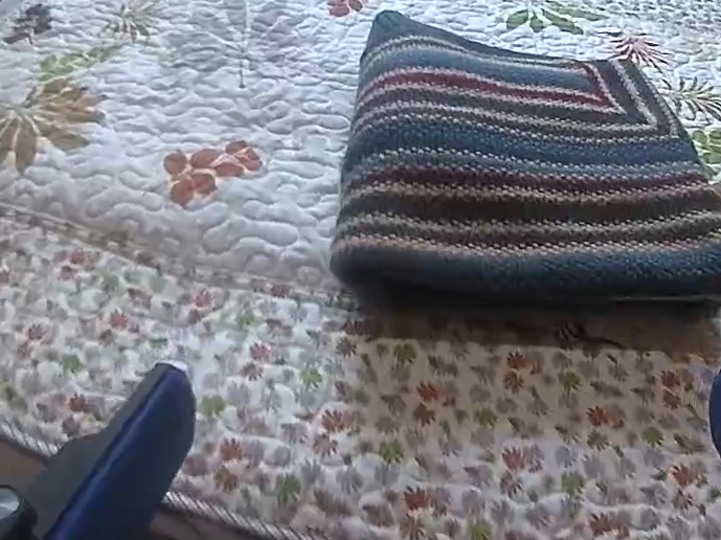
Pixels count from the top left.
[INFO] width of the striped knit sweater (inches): 9
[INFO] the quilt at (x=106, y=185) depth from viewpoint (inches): 17
